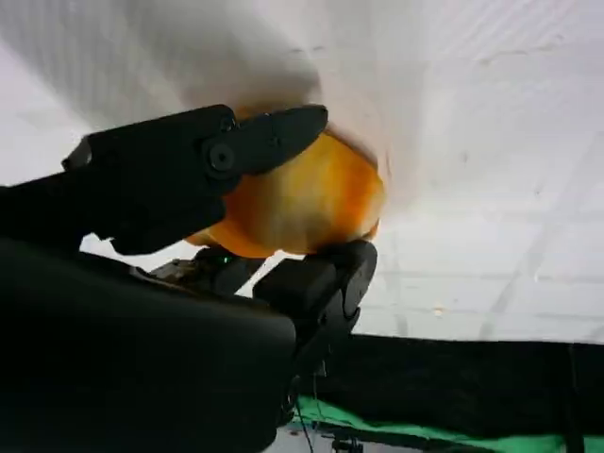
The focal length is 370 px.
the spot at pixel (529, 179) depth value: 0.164 m
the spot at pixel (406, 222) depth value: 0.210 m
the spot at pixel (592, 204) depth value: 0.168 m
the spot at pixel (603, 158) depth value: 0.146 m
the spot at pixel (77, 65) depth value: 0.159 m
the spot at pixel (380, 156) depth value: 0.169 m
